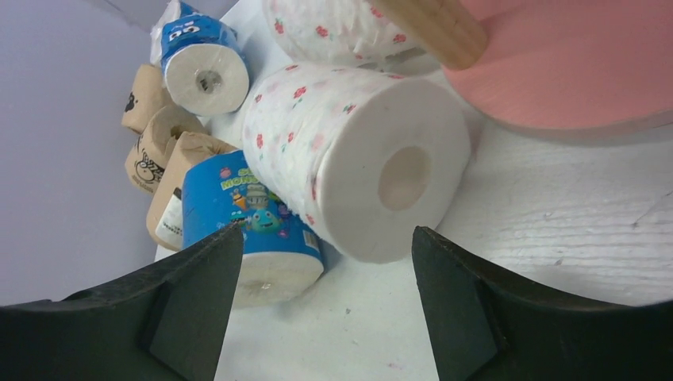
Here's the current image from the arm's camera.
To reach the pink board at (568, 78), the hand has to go right.
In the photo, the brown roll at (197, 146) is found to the left of the gripper.
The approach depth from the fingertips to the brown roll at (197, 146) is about 200 millimetres.
